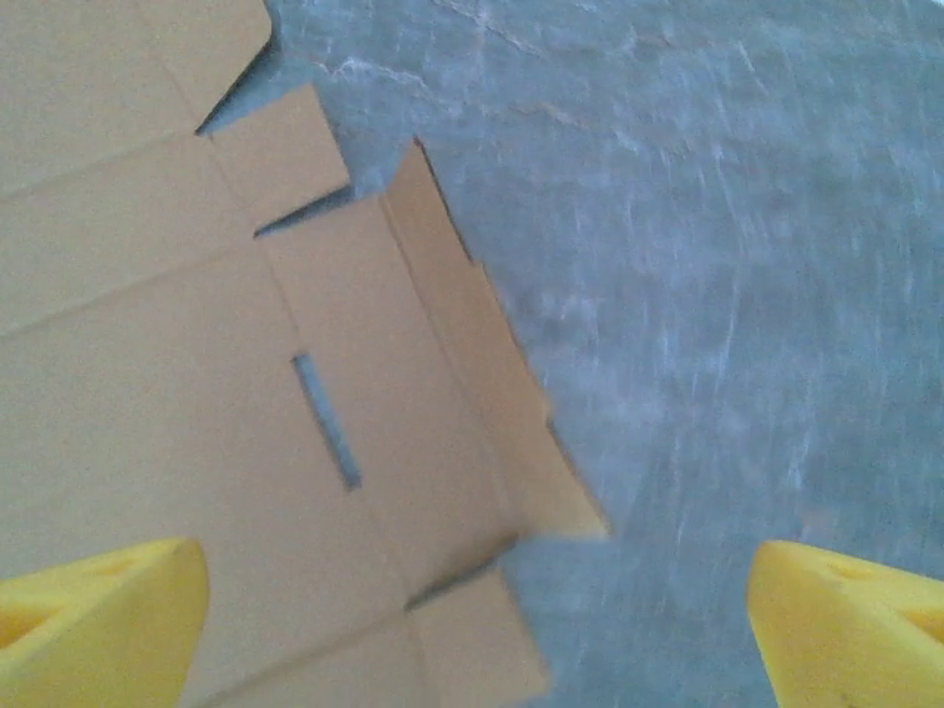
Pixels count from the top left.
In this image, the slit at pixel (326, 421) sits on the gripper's left.
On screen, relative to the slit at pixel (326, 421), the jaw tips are lower.
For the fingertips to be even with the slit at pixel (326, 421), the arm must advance 5 inches.
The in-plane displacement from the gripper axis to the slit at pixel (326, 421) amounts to 2 inches left and 2 inches down.
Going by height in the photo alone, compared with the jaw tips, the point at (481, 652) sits lower.
